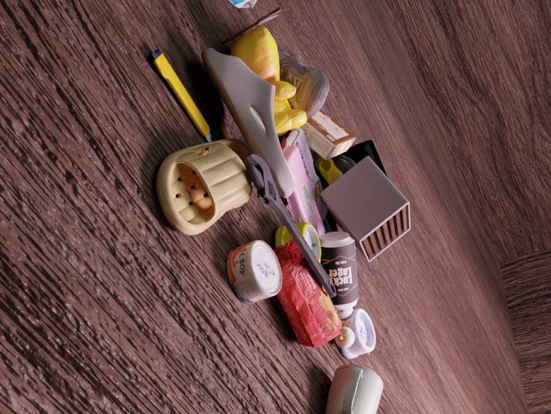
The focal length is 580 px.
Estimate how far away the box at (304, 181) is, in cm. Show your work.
Edges: (301, 128), (318, 233)
Physical span parallel to the image plane ≈ 19.8 cm
Span in the image = √((318 − 301)² + (233 − 128)²) = 106 px
Distance from the camera = focal length × physical span / span in the image = 580 × 19.8 / 106 = 108.3 cm
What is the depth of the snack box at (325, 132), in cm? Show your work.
Edges: (308, 118), (348, 149)
Physical span parallel to the image plane ≈ 10.4 cm
Span in the image = √((348 − 308)² + (149 − 118)²) = 51 px
Distance from the camera = focal length × physical span / span in the image = 580 × 10.4 / 51 = 118.3 cm
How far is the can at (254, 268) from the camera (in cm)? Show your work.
Edges: (244, 244), (263, 300)
Physical span parallel to the image plane ≈ 8.6 cm
Span in the image = √((263 − 244)² + (300 − 244)²) = 59 px
Distance from the camera = focal length × physical span / span in the image = 580 × 8.6 / 59 = 84.5 cm
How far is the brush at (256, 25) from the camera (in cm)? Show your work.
Edges: (221, 43), (288, 6)
Physical span parallel to the image plane ≈ 13.6 cm
Span in the image = √((288 − 221)² + (43 − 6)²) = 77 px
Distance from the camera = focal length × physical span / span in the image = 580 × 13.6 / 77 = 102.4 cm
